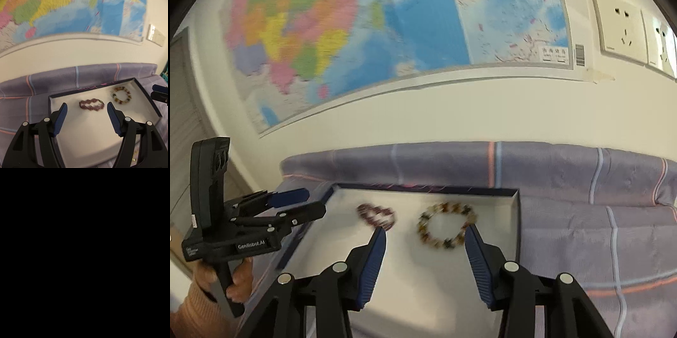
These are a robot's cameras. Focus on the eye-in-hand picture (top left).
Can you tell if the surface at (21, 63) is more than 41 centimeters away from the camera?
No.
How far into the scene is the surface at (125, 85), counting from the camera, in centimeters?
Around 26.0 centimeters.
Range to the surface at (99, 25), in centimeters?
Around 18.4 centimeters.
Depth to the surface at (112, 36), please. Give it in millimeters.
Around 216 millimeters.
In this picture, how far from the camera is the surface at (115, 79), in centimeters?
Around 32.4 centimeters.
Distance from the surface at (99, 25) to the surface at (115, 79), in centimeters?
Around 22.7 centimeters.
